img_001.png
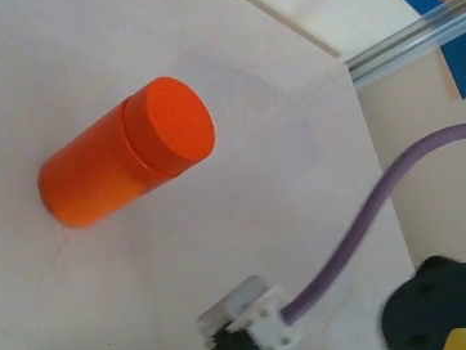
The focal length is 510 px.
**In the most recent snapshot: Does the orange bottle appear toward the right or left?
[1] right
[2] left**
2

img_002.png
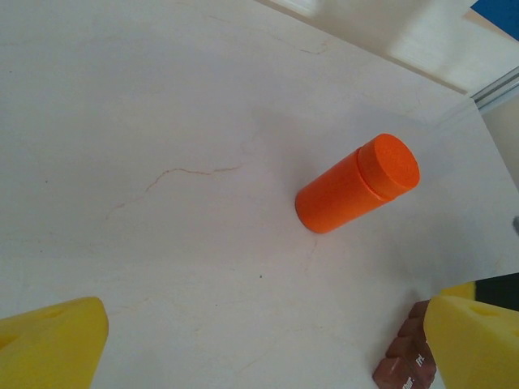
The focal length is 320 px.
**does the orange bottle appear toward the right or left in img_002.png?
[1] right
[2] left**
1

